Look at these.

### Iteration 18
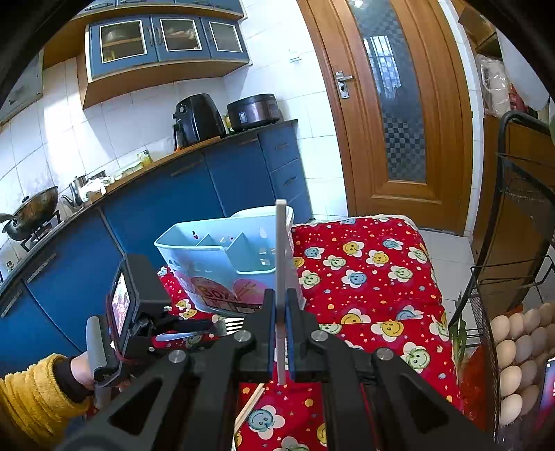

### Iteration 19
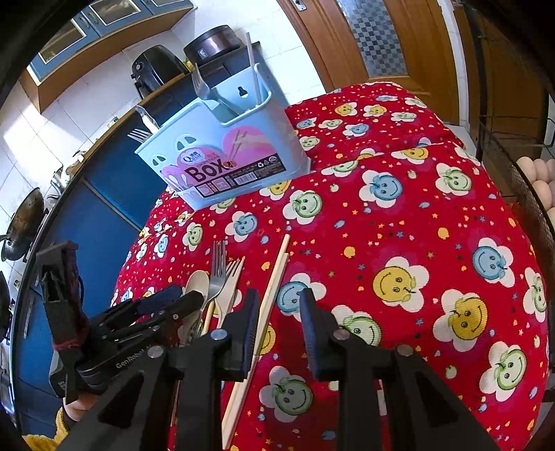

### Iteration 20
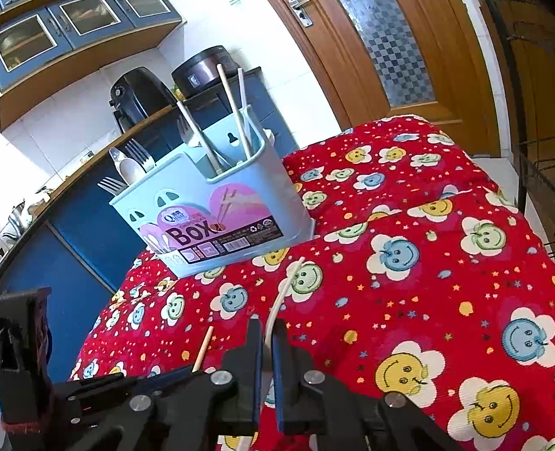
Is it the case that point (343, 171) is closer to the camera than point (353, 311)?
No
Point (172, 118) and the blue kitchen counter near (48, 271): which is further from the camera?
My answer is point (172, 118).
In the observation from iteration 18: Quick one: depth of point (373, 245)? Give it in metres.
I'd say 0.356 meters.
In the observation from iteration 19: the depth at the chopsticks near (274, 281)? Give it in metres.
0.171 meters from the camera.
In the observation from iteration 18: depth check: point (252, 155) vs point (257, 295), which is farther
It's point (252, 155).
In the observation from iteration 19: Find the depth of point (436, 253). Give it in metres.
0.116 meters or so.
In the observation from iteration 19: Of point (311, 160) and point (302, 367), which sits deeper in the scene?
My answer is point (311, 160).
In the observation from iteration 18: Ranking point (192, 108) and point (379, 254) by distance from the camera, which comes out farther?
point (192, 108)
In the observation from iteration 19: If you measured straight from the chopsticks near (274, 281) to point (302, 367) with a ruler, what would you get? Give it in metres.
That's roughly 0.073 meters.
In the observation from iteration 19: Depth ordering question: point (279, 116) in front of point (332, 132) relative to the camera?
Yes
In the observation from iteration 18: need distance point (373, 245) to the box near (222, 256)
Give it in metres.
The distance is about 0.267 meters.
